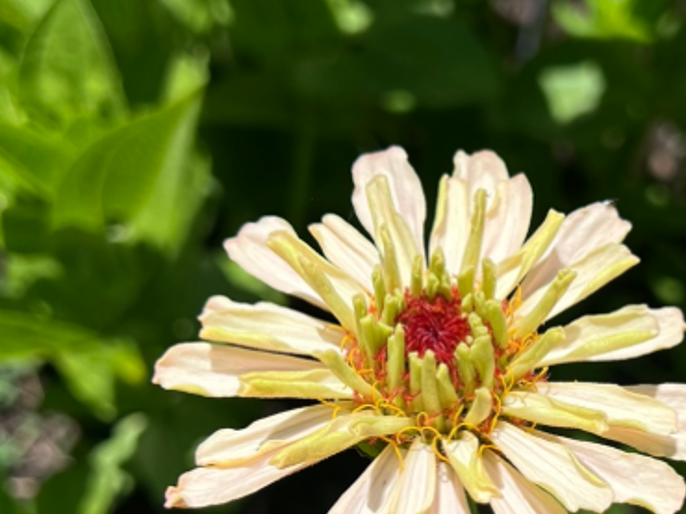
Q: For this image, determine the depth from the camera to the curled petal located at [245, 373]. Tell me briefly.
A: 0.259 m, roughly.
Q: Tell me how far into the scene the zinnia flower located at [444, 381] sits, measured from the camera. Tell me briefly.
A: Depth: 0.252 m.
